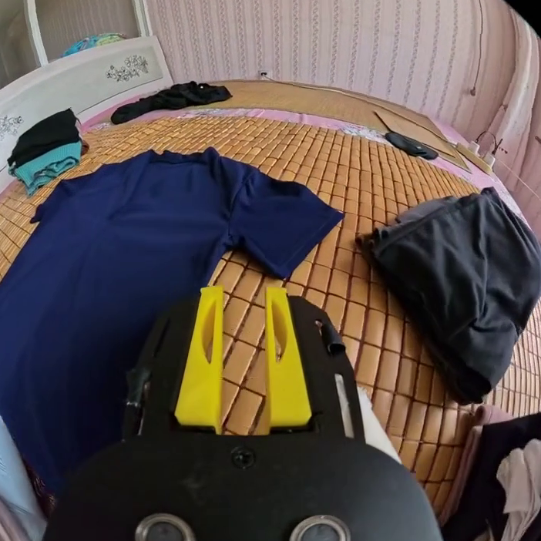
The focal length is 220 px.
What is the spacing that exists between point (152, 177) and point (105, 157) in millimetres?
310

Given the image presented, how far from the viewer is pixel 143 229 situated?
0.918 ft

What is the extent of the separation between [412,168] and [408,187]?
13.2 cm

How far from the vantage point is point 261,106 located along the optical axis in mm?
722

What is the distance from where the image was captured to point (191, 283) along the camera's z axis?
22.9 cm

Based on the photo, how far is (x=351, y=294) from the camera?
24.1cm

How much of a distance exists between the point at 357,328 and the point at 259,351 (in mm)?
105

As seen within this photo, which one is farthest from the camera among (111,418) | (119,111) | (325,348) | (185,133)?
(119,111)

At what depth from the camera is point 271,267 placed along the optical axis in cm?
24.6

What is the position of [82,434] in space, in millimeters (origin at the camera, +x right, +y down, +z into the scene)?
(-186, 164, 123)

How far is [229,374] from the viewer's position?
7.35 inches

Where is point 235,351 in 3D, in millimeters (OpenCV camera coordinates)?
(-34, 79, 201)

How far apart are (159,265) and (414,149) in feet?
2.36

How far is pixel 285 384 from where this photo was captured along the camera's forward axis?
0.07 meters

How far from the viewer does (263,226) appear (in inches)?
11.20

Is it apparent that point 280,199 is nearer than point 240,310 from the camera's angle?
No

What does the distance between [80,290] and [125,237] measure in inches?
3.92

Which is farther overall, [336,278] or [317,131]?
[317,131]

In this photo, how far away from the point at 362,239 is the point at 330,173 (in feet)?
0.62

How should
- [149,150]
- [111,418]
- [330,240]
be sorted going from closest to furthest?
[111,418] < [330,240] < [149,150]

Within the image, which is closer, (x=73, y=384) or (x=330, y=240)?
(x=73, y=384)

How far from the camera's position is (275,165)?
1.319ft

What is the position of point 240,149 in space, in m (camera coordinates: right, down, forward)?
(-0.061, -0.272, 0.445)
